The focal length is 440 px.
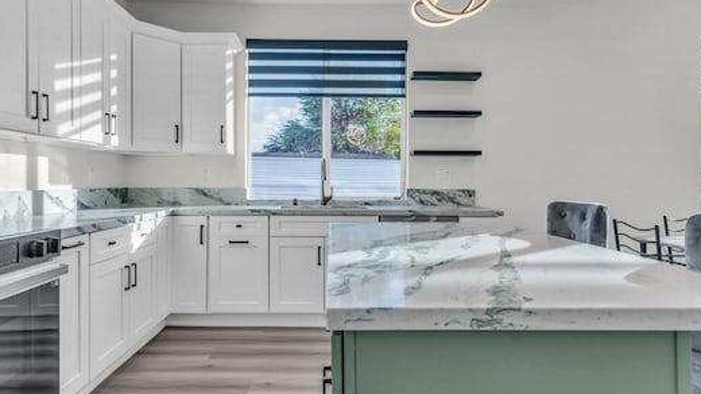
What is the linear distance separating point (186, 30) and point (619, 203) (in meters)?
4.15

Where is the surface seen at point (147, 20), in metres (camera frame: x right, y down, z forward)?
(-1.81, -1.57, 3.81)

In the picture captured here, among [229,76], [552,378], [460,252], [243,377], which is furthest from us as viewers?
[229,76]

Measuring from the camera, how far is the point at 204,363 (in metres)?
2.72

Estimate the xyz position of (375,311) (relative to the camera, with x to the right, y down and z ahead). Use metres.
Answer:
(0.04, 0.20, 0.78)

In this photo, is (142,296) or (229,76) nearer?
(142,296)

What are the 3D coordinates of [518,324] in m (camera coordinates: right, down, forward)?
(0.29, 0.22, 0.79)

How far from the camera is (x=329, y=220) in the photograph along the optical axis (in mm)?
3318

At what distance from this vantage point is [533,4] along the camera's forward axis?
3.95 meters

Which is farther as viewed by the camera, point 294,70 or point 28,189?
point 294,70

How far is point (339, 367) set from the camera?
0.81 meters

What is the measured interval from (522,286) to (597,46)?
3885 mm

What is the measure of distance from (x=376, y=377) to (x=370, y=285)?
0.65ft

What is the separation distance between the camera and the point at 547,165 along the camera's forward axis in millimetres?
4045

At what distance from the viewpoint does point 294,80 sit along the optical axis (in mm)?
3889

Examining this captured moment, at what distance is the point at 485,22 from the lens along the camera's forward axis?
13.0ft

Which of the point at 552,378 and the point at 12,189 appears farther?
the point at 12,189

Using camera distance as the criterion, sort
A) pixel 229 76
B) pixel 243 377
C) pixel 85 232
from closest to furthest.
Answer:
1. pixel 85 232
2. pixel 243 377
3. pixel 229 76

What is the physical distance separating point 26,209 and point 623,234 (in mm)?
4384

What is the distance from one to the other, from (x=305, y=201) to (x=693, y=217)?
2.89 metres

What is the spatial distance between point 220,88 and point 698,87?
4172 mm

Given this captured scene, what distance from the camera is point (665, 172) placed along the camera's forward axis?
407 cm

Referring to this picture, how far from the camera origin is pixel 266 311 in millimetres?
3315
